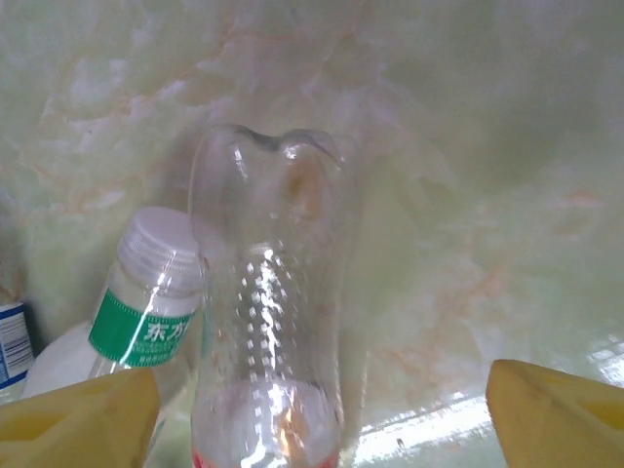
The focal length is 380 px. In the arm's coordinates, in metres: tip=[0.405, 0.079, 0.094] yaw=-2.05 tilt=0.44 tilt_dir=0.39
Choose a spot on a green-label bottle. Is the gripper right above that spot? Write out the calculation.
Green-label bottle: pixel (146, 312)
Where the gripper would land: (381, 290)
Error right in the picture ≈ -0.085 m
Error up in the picture ≈ -0.001 m
Picture right, in the arm's axes = (cos(yaw), sin(yaw)) = (cos(-2.05), sin(-2.05)) = (-0.461, -0.887)
Picture up, in the arm's axes = (-sin(yaw), cos(yaw)) = (0.887, -0.461)
Move = error right × picture right + error up × picture up = -0.085 × (-0.461, -0.887) + (-0.001) × (0.887, -0.461) = (0.038, 0.076) m
New position = tip + move = (0.405, 0.079) + (0.038, 0.076) = (0.443, 0.155) m
Distance to move = √(0.038² + 0.076²) = 0.085 m
Lined up (within 0.02 m)? 0.085 ≥ 0.02, so no
